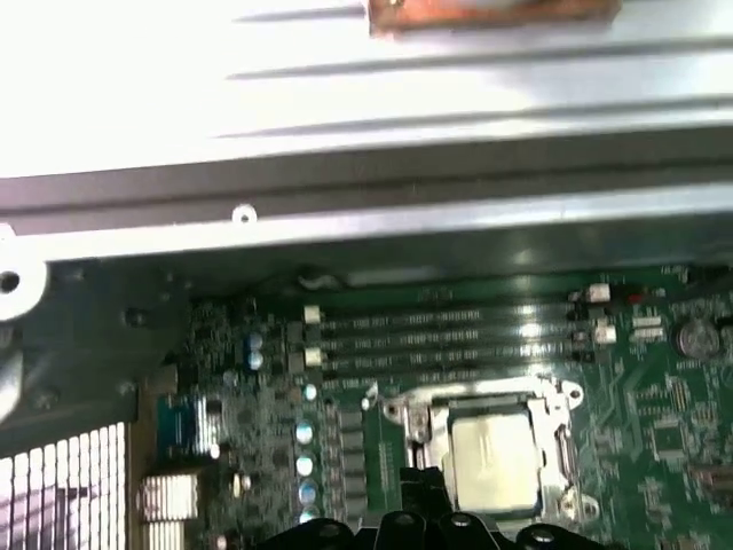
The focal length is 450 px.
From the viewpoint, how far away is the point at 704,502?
8.82 inches

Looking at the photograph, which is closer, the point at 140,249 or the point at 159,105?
the point at 140,249

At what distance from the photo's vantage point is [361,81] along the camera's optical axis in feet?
0.914

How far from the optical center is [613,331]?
8.64 inches

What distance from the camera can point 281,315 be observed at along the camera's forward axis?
0.238 metres

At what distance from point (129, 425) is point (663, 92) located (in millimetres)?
347

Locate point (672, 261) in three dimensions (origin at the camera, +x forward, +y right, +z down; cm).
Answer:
(23.9, 16.3, -1.0)

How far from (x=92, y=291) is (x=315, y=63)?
211 mm

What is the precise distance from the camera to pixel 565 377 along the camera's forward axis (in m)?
0.233

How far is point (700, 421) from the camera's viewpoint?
0.755 ft

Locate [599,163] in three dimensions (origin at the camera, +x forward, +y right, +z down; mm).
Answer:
(93, 48, -24)

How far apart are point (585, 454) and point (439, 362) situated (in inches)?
3.42

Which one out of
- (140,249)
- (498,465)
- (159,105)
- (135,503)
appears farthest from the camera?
(159,105)

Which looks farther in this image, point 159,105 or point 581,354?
point 159,105

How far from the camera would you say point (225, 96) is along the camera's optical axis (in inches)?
10.91

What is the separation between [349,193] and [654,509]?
237 mm

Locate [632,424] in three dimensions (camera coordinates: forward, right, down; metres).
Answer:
(0.230, 0.136, 0.074)

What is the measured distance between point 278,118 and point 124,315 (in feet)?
0.562

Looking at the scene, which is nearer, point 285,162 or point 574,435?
point 285,162

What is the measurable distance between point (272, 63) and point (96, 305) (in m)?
0.207

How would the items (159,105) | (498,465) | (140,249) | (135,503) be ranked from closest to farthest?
(140,249)
(135,503)
(498,465)
(159,105)

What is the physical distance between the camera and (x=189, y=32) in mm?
284

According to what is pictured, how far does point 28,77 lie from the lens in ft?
0.912
